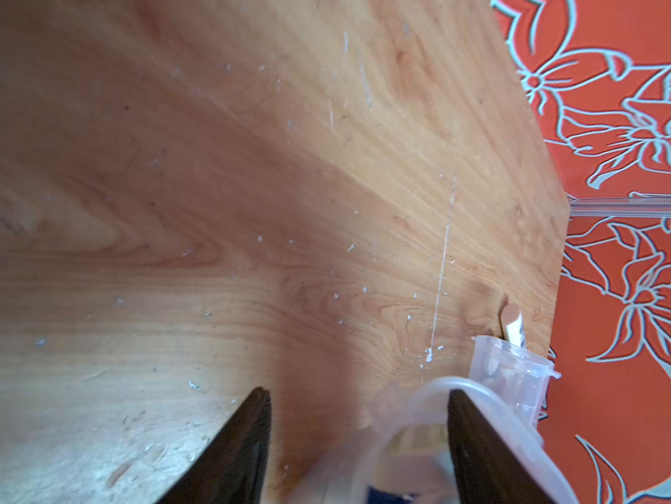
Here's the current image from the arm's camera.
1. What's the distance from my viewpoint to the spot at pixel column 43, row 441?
10.9 centimetres
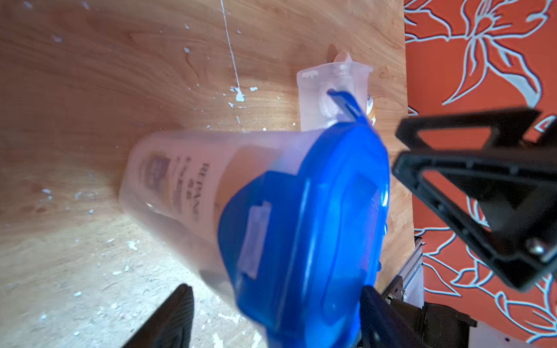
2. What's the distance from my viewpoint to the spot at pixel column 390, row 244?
49.9 centimetres
